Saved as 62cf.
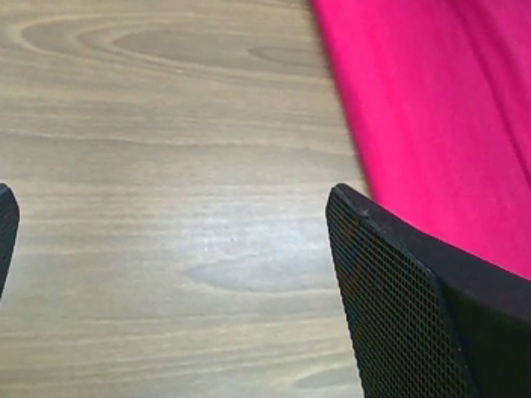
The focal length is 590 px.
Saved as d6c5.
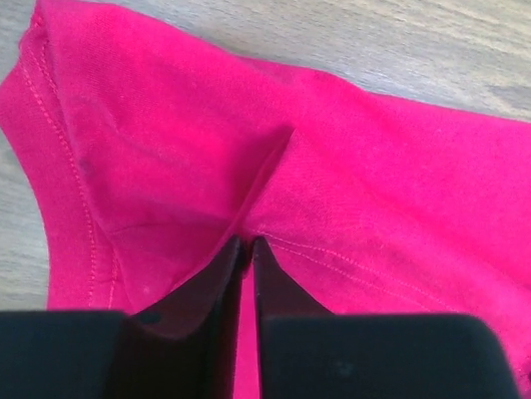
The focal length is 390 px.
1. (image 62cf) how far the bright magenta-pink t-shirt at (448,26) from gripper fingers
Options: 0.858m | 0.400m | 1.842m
0.400m
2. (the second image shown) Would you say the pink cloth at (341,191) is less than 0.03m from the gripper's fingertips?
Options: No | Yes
No
